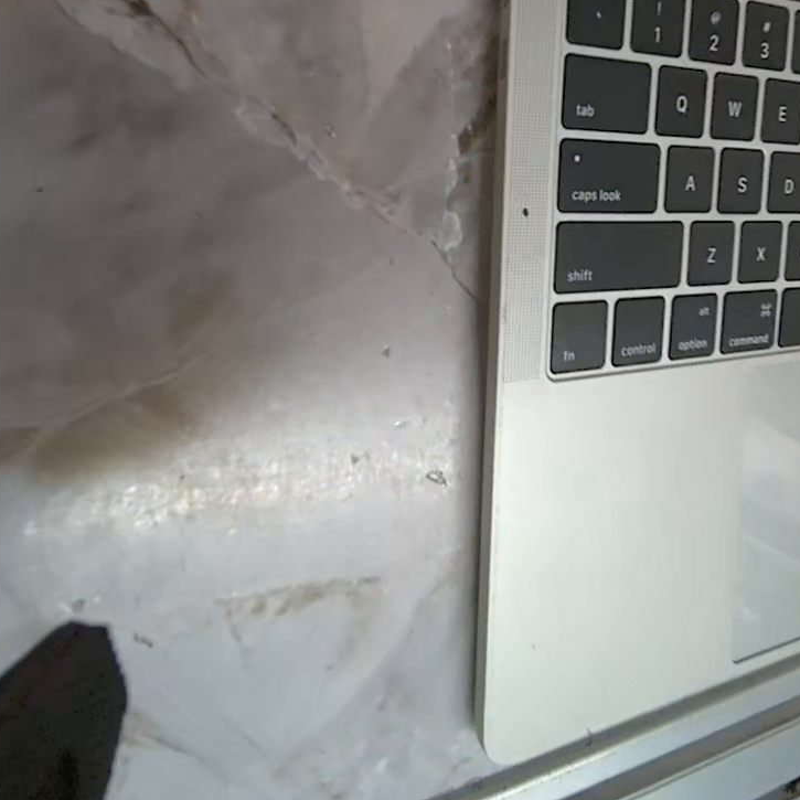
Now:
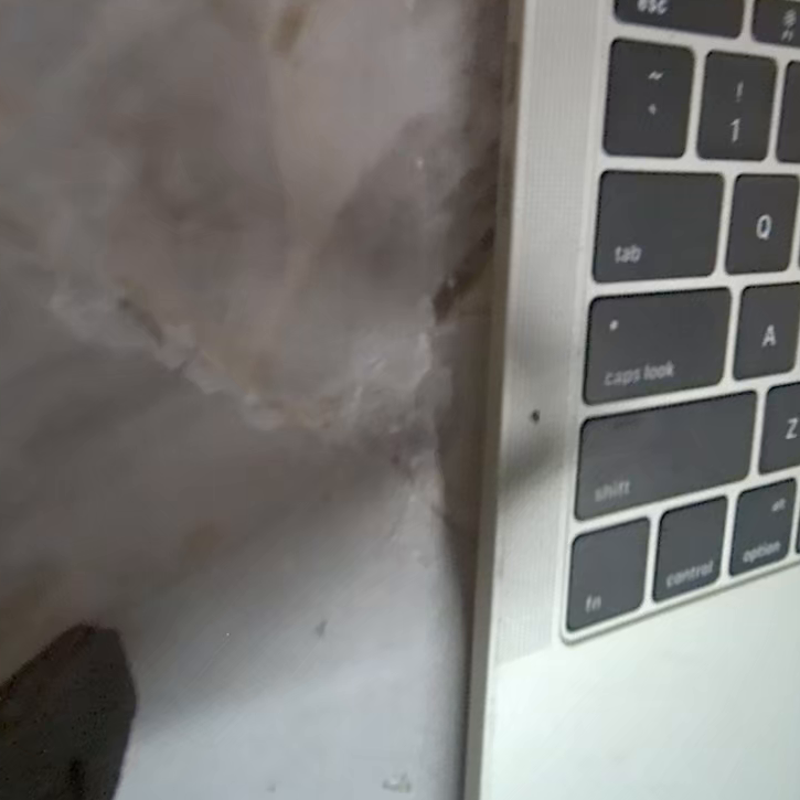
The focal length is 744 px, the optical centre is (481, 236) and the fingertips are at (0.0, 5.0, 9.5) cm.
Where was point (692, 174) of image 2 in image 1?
[628, 62]
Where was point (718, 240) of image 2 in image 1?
[649, 109]
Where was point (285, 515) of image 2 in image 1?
[366, 267]
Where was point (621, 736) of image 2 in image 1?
[591, 461]
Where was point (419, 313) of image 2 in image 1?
[449, 145]
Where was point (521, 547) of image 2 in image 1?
[517, 306]
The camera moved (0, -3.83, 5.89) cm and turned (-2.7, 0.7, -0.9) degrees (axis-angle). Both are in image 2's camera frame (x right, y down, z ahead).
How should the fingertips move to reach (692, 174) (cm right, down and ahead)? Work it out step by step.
Match in image 1: (628, 62)
Lens distortion: small, but non-square pixels can throw off triangulation
Depth ≈ 12.4 cm
Right of the camera = (x - centre x) * depth / focal length = (692 - 481) * 12.4 / 744 = 3.5 cm
Down from the camera = (y - centre y) * depth / focal length = (174 - 236) * 12.4 / 744 = -1.0 cm
From the fingertips = (right, down, depth) - fingertips = (3.5, -1.0, 12.4) - (0.0, 5.0, 9.5) = (3.5, -6.0, 2.9) cm
Between the fingers? no
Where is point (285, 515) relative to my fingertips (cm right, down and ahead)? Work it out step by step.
Match in image 1: (366, 267)
Lens distortion: small
Without the rotation = (366, 267) rotated by (2.7, -0.7, 0.9) degrees = (357, 230)
Disparity in y = 230 - 515 = -285 px
Pixels from centre = 230 - 236 = -6 px
Depth = (focal length * move down - pixels from centre * move ahead) / disparity = (744 * (-3.83) - (-6) * 5.89) / (-285) = (-2849.52 - (-35.34)) / (-285) = -2814.18 / (-285) = 9.9 cm
Right of the camera ≈ -2.6 cm
Down from the camera ≈ 3.4 cm
From the fingertips = (right, down, depth) - fingertips = (-2.6, 3.4, 9.9) - (0.0, 5.0, 9.5) = (-2.6, -1.6, 0.4) cm
Between the fingers? maybe
